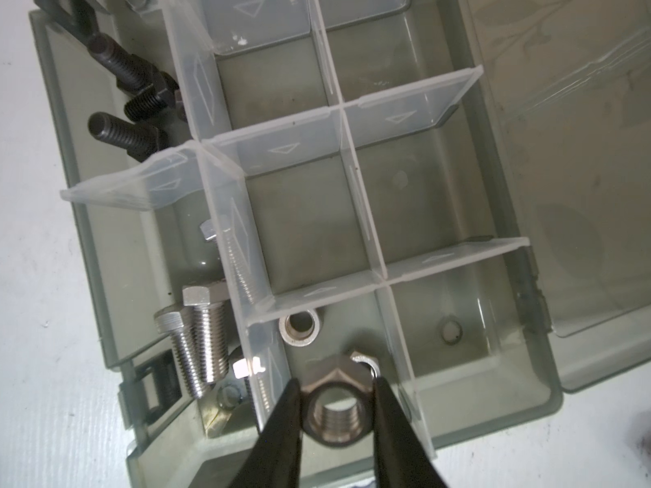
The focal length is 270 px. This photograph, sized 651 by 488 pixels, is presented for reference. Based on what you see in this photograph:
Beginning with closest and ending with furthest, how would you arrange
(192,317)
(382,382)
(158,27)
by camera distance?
(382,382)
(192,317)
(158,27)

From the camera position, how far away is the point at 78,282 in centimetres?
17.8

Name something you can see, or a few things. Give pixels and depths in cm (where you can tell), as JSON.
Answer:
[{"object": "silver nut", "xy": [337, 408]}, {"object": "grey organizer case", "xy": [487, 397], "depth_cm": 14.1}]

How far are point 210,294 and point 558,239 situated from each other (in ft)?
0.691

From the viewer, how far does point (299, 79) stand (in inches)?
6.75

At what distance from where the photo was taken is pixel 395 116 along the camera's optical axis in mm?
137

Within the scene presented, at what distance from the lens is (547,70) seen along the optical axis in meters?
0.168

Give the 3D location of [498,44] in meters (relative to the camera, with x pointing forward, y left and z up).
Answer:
(0.168, -0.112, 0.120)

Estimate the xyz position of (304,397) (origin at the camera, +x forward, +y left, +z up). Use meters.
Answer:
(0.086, 0.006, -0.044)

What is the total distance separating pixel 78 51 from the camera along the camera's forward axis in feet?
0.482

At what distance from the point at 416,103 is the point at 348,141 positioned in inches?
1.67

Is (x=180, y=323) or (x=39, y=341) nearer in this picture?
(x=180, y=323)

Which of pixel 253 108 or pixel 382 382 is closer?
pixel 382 382

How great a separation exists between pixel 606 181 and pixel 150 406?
0.289m

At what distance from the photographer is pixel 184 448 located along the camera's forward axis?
0.159 metres

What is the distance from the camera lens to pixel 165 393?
0.484ft

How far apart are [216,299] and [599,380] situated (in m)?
0.199

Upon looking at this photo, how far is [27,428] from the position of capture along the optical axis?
0.177m
